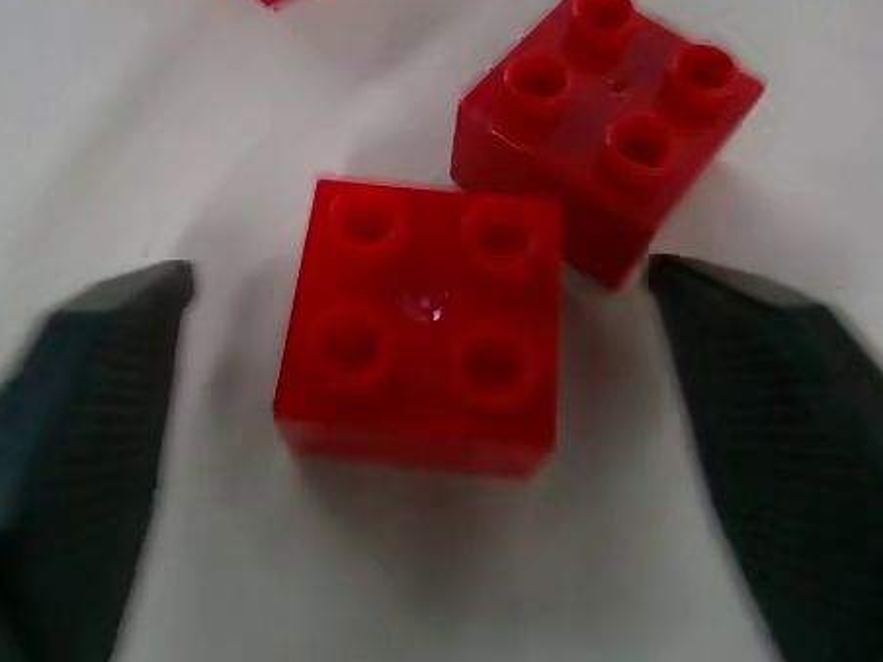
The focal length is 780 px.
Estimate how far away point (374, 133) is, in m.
0.126
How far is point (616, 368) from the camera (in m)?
0.104
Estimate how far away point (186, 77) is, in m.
0.133
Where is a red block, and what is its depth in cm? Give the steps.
Pixel: (422, 338)
Endpoints: (410, 465), (436, 189)
Apparent span = sqrt((436 - 410)^2 + (465 - 189)^2) = 277 px
True span ≈ 3.4 cm
Depth = focal length * true span / apparent span = 780 * 3.4 / 277 = 9.6 cm
